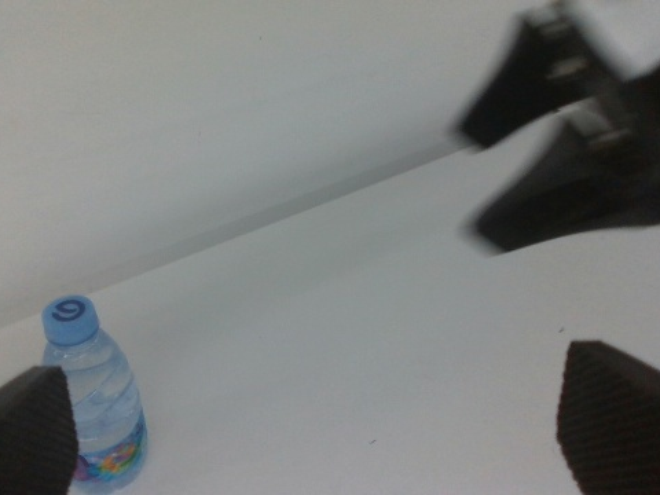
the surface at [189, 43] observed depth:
62.0 centimeters
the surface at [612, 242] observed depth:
72.6 centimeters
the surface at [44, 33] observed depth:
53.1 centimeters
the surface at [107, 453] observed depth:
43.0 centimeters
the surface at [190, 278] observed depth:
65.2 centimeters
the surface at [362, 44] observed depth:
75.4 centimeters
